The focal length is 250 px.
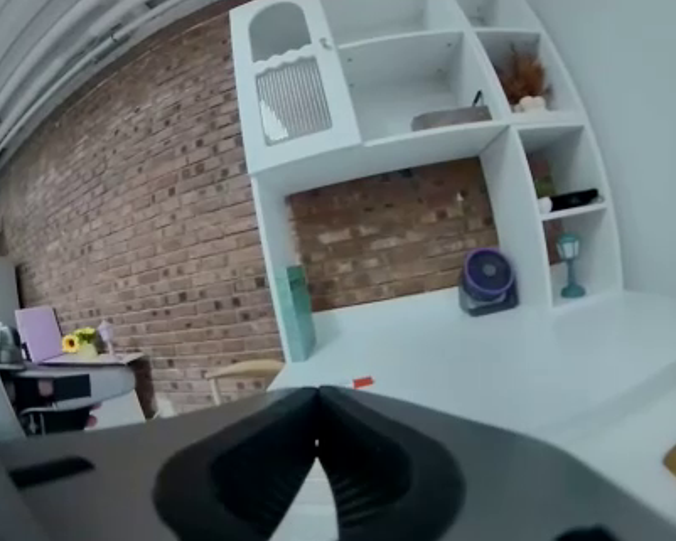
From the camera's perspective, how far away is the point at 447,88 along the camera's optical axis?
2.503 feet

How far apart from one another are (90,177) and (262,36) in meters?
1.241

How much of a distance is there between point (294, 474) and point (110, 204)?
150.9 centimetres

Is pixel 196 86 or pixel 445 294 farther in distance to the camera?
pixel 196 86

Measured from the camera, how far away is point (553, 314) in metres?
0.554

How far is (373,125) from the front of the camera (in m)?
0.797

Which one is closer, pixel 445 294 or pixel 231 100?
pixel 445 294

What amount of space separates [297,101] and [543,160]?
0.869 metres

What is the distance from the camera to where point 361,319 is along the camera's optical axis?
2.775 feet

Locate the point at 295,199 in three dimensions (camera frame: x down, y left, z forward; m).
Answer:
(-0.263, 0.155, 0.910)

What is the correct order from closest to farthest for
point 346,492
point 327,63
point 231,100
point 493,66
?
1. point 346,492
2. point 327,63
3. point 493,66
4. point 231,100

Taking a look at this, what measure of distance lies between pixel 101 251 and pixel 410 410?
1554mm

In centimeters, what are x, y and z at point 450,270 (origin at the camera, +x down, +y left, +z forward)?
(0.2, -40.9, 88.5)

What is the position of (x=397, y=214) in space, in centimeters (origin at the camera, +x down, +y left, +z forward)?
(-19.8, -21.2, 88.6)

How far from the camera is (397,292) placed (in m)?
0.904

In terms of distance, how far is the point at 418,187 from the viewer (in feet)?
2.867

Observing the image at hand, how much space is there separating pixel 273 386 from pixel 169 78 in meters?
1.473

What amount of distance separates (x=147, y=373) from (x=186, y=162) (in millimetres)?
1029

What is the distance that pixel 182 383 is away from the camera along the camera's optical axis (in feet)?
3.293

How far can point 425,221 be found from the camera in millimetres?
881

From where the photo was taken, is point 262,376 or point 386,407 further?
point 262,376

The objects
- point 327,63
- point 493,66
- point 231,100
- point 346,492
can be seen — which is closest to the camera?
point 346,492

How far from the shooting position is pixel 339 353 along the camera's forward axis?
0.662 metres
